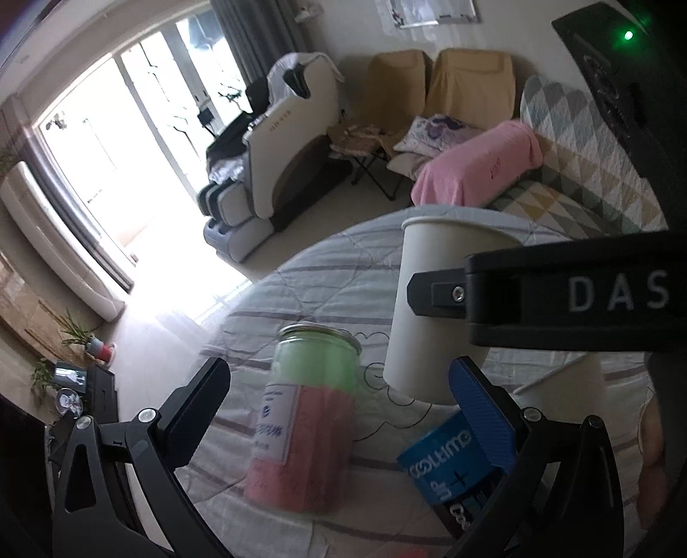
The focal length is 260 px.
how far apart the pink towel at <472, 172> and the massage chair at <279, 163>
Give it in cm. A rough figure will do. Approximately 110 cm
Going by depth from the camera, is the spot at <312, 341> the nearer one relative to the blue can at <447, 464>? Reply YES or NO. NO
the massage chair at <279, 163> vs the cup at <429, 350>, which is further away The massage chair
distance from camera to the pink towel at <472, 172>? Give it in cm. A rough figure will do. Approximately 63 cm
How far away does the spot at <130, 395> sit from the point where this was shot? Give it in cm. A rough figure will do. Approximately 114 cm
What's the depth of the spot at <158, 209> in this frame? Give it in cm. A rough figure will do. Approximately 225 cm
